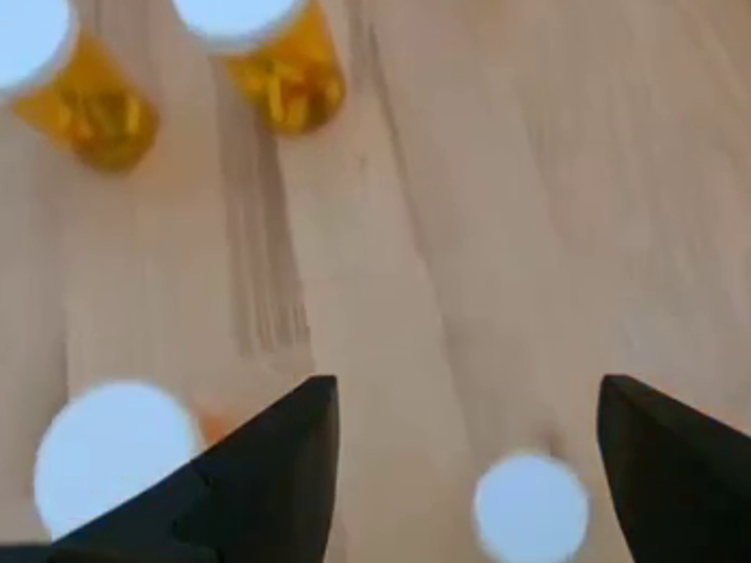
Operator: If the gripper shifted slightly right, as seen from its camera, would its distance to the large-capped bottle at <117, 456> become smaller or larger?
A. larger B. smaller
Robot: A.
Operator: Does moving the small-capped bottle at <529, 512> to the image centre require increasing its x-coordinate?
A. yes B. no
Robot: B.
Operator: If tape were laid horizontally from the left edge of the picture, which would it reach only using more tape, the large-capped bottle at <117, 456> or the small-capped bottle at <529, 512>?
A. the small-capped bottle B. the large-capped bottle
Robot: A.
